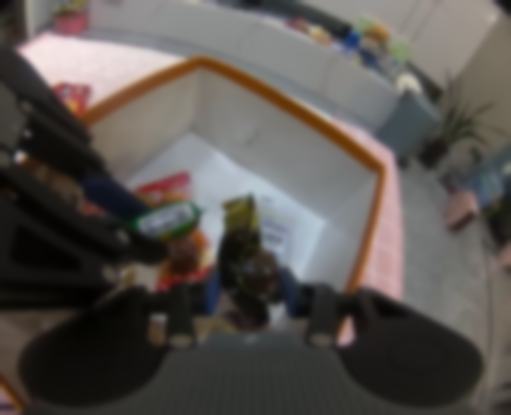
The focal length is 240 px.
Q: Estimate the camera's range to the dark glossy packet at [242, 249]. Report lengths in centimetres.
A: 14.3 cm
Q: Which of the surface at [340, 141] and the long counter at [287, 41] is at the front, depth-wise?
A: the surface at [340, 141]
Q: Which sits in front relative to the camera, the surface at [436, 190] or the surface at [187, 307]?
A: the surface at [187, 307]
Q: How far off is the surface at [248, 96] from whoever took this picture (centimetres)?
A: 20.7 cm
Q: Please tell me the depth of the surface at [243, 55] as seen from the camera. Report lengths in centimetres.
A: 120.9 cm
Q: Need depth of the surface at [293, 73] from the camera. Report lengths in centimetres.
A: 120.8 cm
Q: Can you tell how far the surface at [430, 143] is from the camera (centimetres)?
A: 122.7 cm
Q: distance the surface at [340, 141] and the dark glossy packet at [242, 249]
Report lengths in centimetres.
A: 12.9 cm
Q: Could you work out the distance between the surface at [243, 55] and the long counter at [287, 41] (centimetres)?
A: 29.1 cm
